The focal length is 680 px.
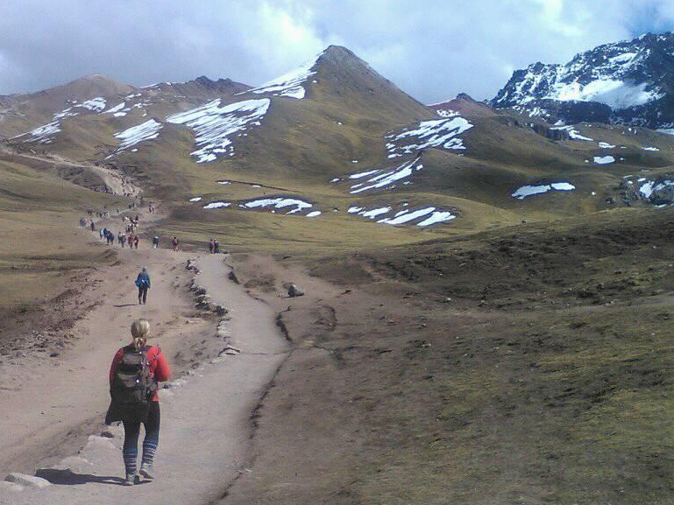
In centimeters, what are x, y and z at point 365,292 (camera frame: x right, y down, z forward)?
(182, 261, 4351)

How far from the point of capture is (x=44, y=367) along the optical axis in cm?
2829

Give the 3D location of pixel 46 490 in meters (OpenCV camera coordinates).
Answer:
(-5.41, 4.47, 12.86)

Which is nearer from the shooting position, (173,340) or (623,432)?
(623,432)

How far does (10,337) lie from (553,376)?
104 feet

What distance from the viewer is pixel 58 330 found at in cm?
3777

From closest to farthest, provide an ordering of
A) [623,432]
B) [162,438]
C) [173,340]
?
[623,432] < [162,438] < [173,340]

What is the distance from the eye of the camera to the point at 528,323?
89.3 feet

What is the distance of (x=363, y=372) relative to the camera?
24.4 m

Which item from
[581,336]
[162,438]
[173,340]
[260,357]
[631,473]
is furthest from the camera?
[173,340]

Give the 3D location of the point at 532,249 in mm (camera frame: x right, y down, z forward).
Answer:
(13107, -153, 45180)

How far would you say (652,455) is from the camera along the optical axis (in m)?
11.4

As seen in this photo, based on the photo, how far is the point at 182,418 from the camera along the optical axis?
1935 centimetres

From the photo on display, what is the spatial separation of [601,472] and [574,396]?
527 cm

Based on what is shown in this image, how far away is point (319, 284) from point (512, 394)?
110 ft

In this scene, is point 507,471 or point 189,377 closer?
point 507,471

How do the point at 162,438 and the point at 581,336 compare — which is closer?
the point at 162,438

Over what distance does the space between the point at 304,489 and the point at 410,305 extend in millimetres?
25430

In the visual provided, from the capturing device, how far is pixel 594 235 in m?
44.5

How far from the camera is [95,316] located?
4368 centimetres

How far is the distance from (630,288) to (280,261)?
39.8m

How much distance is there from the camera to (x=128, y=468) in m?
13.6

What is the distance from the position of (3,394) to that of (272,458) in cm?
1312
